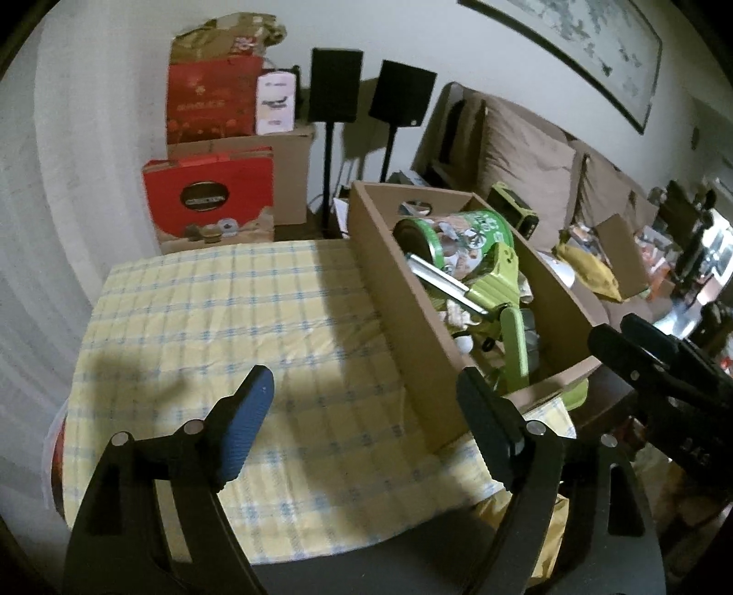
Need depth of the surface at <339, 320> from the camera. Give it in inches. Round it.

Approx. 13 inches

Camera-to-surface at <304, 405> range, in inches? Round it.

Approx. 10 inches

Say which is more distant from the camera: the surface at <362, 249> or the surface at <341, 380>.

The surface at <362, 249>

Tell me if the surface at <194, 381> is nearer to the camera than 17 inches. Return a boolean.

True

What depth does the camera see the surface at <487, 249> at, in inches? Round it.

Approx. 13 inches

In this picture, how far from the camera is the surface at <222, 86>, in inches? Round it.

Approx. 17 inches

